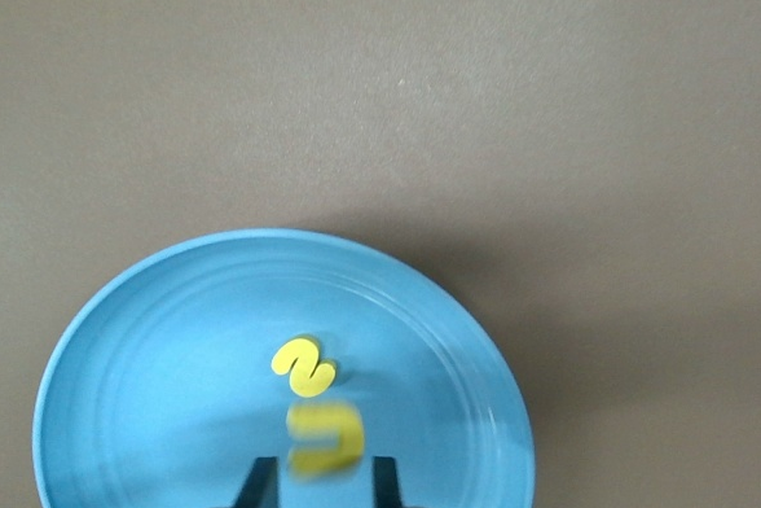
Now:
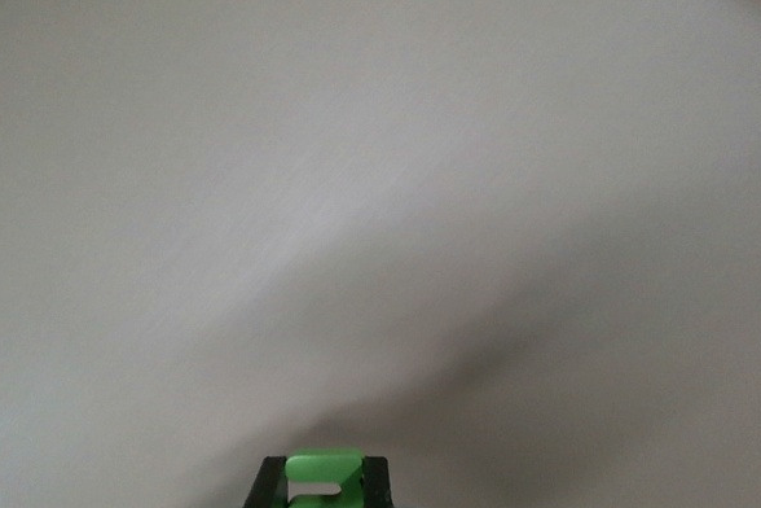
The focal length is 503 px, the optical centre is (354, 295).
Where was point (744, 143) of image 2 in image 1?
out of view
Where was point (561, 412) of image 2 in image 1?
out of view
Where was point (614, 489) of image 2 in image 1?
out of view
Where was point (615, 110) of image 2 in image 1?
out of view
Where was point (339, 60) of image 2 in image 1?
out of view
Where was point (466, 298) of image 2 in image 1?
out of view
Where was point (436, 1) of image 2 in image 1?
out of view
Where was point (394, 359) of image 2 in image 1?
out of view
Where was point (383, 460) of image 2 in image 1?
on the gripper
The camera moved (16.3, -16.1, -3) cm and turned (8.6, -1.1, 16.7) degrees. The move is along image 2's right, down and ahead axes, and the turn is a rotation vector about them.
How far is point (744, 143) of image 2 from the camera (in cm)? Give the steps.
Same point in image 1: out of view, so can't triangulate
Estimated depth: about 20.2 cm
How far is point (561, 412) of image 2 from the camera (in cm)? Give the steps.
Same point in image 1: out of view, so can't triangulate
Estimated depth: about 21.3 cm
